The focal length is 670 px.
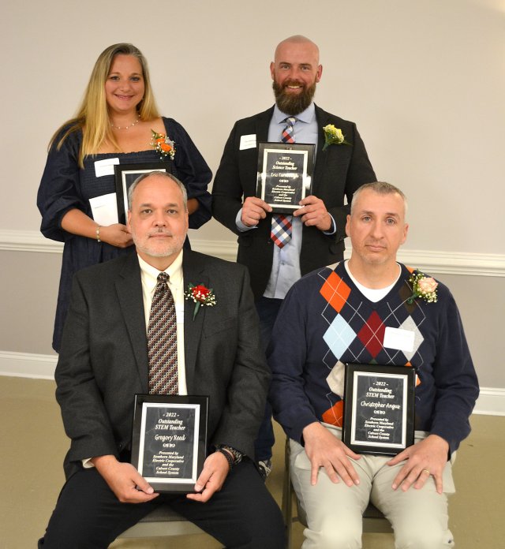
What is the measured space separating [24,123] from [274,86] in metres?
2.46

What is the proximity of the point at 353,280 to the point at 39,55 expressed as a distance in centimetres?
348

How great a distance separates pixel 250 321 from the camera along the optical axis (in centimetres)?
276

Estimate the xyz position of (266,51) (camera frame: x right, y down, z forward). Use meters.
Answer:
(0.10, -1.59, 4.79)

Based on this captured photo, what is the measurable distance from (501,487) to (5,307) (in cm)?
394

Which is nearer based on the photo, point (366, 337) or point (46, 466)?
point (366, 337)

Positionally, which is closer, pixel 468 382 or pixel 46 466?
pixel 468 382

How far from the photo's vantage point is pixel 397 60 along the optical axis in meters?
4.66

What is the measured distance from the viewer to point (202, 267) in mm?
2814

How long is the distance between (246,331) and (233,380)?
0.21m

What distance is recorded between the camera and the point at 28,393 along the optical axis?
16.9ft

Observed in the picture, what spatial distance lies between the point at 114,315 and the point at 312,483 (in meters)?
1.00

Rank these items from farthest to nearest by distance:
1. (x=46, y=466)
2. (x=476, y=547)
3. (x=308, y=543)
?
(x=46, y=466), (x=476, y=547), (x=308, y=543)

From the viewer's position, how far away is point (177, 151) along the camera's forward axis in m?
3.57

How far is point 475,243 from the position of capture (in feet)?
15.8

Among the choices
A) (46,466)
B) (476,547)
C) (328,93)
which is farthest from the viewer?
(328,93)

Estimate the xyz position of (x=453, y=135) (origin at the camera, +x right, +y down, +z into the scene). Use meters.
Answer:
(1.41, -0.98, 4.70)

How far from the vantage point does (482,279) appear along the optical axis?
15.9 feet

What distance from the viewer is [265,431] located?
12.2 ft

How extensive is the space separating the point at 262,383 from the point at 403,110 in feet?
9.02

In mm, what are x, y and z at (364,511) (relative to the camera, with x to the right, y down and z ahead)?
(430, 908, 2564)

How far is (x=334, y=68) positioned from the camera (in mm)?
4715

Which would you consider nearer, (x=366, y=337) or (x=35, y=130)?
(x=366, y=337)
